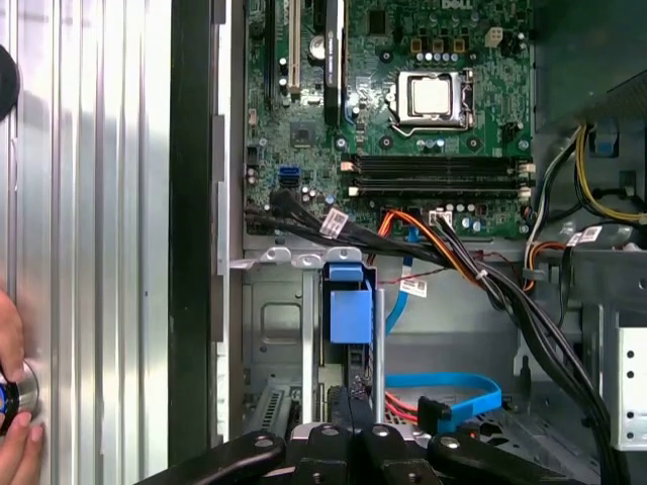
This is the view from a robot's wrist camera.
The z-distance from the camera to point (70, 239) is 14 in.
The z-distance from the camera to point (162, 234) is 14 in.
The z-distance from the camera to point (636, 313) is 9 in.
The z-distance from the camera to point (61, 354) is 14 in.
The z-distance from the camera to point (489, 441) is 11 in.
The z-distance from the camera to point (483, 229) is 13 in.
